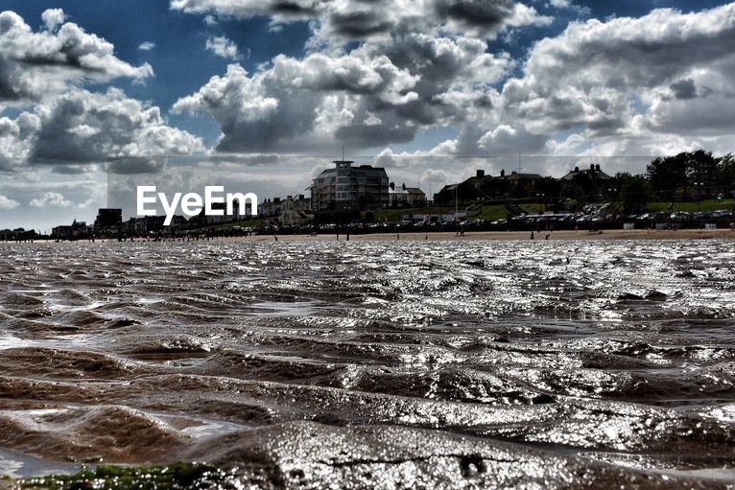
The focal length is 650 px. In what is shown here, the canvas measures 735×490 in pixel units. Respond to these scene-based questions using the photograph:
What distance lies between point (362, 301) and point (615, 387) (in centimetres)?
729

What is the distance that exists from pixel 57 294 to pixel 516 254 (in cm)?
2727

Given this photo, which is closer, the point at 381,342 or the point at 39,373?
the point at 39,373

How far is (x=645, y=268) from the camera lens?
22657 mm

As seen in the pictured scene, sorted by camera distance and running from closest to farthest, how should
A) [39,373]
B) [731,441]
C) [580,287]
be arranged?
[731,441] < [39,373] < [580,287]

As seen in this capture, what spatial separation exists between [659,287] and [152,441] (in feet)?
43.6

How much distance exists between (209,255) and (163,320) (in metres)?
33.0

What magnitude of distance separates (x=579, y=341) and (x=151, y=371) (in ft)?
15.5

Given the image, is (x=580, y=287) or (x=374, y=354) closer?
(x=374, y=354)

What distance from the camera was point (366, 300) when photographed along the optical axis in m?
12.8

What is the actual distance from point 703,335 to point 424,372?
4104mm

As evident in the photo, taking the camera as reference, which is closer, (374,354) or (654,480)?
(654,480)

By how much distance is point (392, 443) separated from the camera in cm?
385

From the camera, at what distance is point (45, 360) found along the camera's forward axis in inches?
262

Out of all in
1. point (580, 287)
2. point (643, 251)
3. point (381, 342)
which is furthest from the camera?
point (643, 251)

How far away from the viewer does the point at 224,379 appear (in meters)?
5.89

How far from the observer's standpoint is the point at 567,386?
5.63 m

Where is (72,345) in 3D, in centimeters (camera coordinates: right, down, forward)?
(-361, 124, 772)

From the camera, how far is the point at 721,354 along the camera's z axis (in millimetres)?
6882

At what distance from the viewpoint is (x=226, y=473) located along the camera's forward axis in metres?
3.31

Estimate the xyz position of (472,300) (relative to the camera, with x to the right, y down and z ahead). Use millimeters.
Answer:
(1926, 1034, 12711)

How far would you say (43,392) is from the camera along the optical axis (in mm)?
5432

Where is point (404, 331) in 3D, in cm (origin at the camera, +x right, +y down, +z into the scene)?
(45, 111, 864)
